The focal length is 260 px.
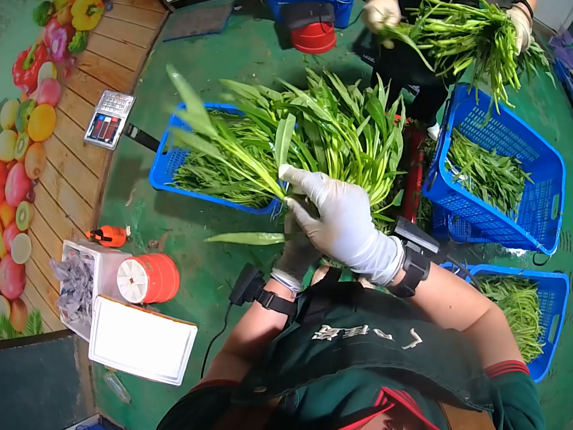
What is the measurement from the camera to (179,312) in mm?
1361

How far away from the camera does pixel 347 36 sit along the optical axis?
138.4 centimetres

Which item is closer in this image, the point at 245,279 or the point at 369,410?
the point at 369,410

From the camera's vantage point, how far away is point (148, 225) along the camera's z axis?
1.518m

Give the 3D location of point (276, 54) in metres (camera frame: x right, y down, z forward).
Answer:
(-0.038, -1.065, 1.498)

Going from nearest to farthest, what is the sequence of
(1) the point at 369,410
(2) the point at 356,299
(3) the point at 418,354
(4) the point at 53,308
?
(1) the point at 369,410 → (3) the point at 418,354 → (2) the point at 356,299 → (4) the point at 53,308

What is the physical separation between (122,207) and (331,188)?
1.829 metres

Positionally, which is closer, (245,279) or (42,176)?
(245,279)

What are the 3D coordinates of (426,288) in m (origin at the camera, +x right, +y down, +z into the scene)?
(0.162, 0.081, 0.260)

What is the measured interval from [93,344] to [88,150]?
138.9 cm

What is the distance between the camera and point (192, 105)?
0.977 feet

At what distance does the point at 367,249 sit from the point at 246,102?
0.816 feet

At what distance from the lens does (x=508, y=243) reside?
0.749 meters

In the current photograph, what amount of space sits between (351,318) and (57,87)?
204.7cm

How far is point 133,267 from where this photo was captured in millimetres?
1201

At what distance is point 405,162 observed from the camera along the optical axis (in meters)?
1.015

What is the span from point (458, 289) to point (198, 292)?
1375mm

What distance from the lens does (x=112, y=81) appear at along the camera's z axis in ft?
4.961

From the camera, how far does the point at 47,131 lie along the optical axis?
1.062 meters

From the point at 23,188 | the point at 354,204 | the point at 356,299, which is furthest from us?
the point at 23,188

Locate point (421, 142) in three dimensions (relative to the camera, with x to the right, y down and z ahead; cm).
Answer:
(55.0, -29.4, 93.2)

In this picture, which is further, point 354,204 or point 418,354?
point 354,204

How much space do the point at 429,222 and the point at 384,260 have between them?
109.1 cm
